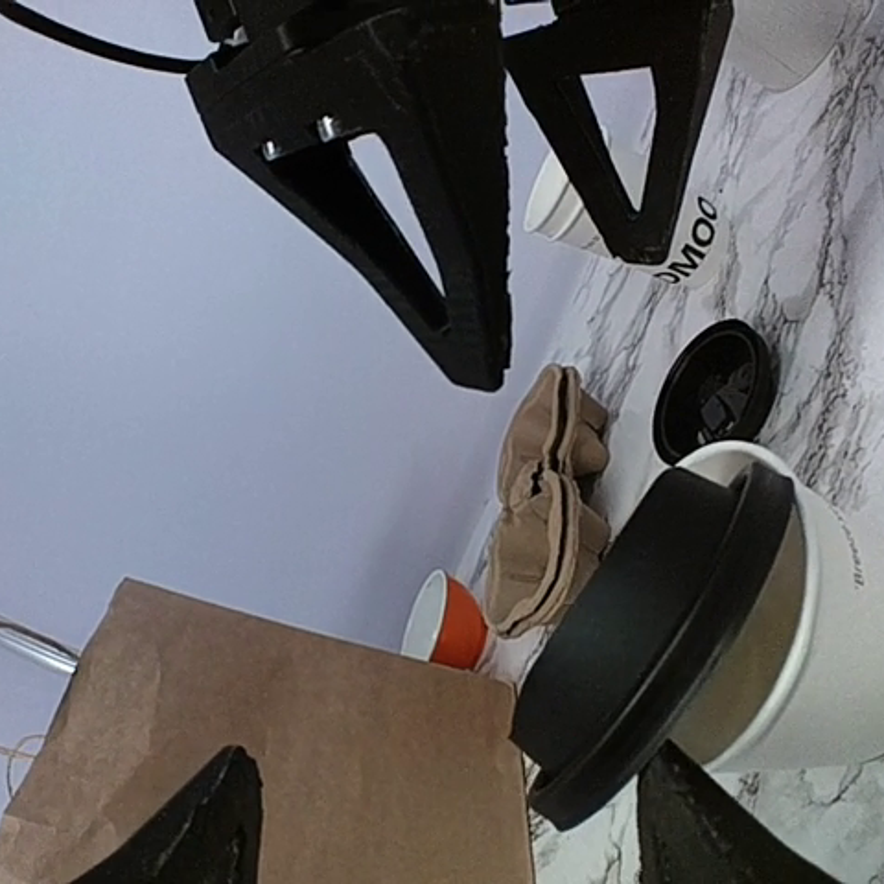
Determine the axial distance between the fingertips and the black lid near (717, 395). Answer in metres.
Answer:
roughly 0.258 m
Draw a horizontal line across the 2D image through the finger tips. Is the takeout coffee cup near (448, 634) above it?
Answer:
yes
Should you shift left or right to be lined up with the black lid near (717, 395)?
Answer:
right
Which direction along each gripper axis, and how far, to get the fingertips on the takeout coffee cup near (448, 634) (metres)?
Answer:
right 0.004 m / down 0.276 m / forward 0.353 m
